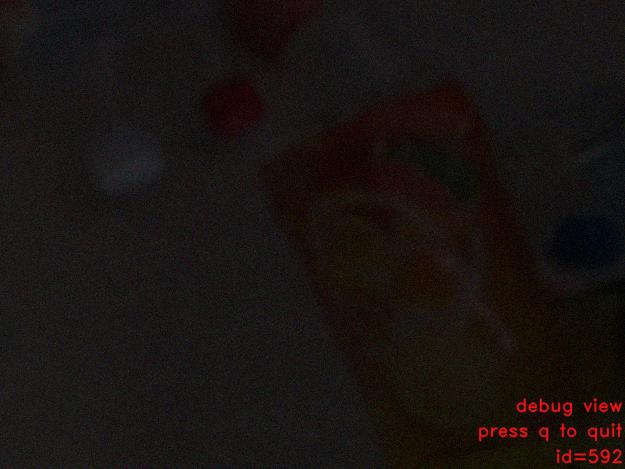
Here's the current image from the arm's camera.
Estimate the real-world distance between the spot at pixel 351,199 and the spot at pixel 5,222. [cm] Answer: approx. 21.5 centimeters
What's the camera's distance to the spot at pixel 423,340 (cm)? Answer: approx. 20.6 centimeters
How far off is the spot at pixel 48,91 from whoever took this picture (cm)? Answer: approx. 35.6 centimeters
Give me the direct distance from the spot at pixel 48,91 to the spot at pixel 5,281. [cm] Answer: approx. 8.9 centimeters
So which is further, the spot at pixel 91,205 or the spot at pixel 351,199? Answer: the spot at pixel 91,205
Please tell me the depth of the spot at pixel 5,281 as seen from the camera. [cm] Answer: approx. 34.8 centimeters
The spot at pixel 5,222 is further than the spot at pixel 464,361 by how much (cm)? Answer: approx. 15.5 centimeters
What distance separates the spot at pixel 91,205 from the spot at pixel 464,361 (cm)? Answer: approx. 23.3 centimeters
